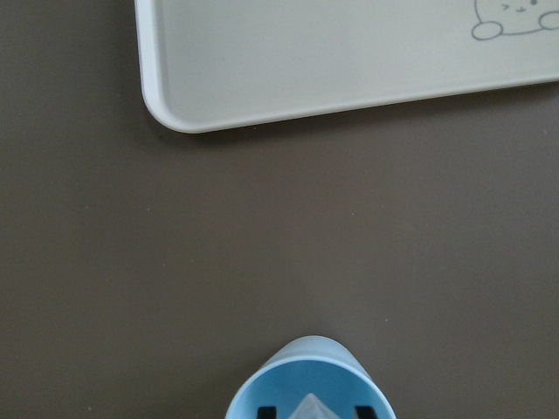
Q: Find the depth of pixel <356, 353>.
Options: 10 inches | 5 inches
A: 10 inches
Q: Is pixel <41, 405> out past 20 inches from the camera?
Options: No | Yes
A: No
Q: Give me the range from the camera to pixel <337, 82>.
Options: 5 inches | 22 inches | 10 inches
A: 10 inches
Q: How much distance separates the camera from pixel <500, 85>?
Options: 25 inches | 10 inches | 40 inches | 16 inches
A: 10 inches
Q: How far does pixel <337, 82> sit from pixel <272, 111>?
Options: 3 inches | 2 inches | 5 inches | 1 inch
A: 2 inches
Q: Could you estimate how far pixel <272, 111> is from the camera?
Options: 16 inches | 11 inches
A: 11 inches
